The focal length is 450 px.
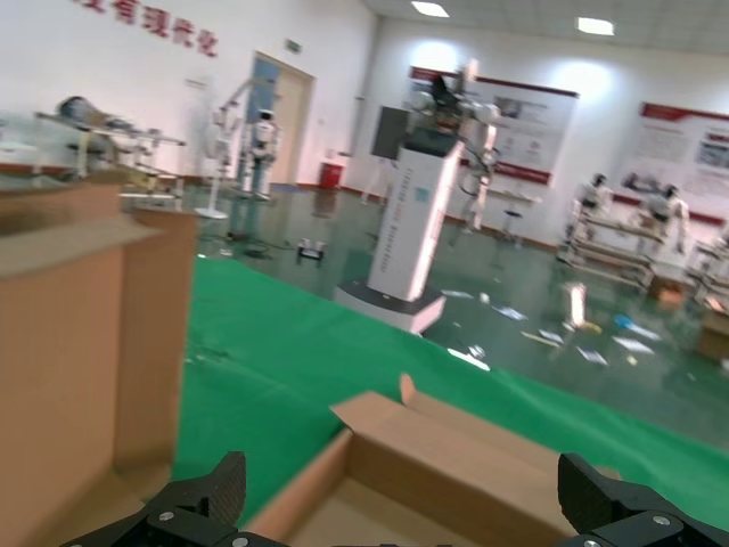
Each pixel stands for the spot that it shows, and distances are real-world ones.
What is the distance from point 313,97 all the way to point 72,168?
139.42 inches

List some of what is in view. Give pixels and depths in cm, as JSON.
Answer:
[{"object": "tall box", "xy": [92, 354], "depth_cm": 32.4}]

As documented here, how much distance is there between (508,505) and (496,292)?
4060 millimetres

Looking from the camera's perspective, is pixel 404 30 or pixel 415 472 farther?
pixel 404 30

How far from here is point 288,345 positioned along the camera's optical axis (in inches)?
27.40

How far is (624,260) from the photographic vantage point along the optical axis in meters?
6.000

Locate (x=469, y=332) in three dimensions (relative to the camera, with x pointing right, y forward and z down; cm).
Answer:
(71.5, 310.6, 39.0)

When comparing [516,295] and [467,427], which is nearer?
[467,427]

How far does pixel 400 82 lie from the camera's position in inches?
270.57

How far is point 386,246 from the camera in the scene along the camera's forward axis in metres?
2.568

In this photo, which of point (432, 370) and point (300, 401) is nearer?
point (300, 401)

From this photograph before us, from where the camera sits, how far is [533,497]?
0.426 meters

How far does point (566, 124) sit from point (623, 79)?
0.924 metres

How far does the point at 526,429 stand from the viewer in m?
0.619

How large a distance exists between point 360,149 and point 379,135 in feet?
1.490

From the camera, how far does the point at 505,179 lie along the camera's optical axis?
6.624 meters

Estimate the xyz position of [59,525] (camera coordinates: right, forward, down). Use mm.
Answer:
(-231, 332, 188)

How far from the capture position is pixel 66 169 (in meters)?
4.048
